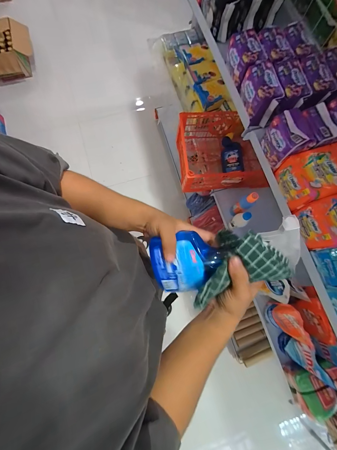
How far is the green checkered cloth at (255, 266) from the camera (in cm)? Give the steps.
Opposite edges: (194, 305), (292, 269)
Actual size ~ 14.7 cm
Apparent size = sqrt((292 - 194)**2 + (305 - 269)**2) = 104 px
Focal length ~ 190 px
Depth = focal length * actual size / apparent size = 190 * 14.7 / 104 = 26.9 cm
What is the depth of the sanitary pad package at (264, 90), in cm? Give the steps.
Opposite edges: (263, 61), (263, 127)
Actual size ~ 16.4 cm
Apparent size = 127 - 61 = 66 px
Depth = focal length * actual size / apparent size = 190 * 16.4 / 66 = 47.2 cm
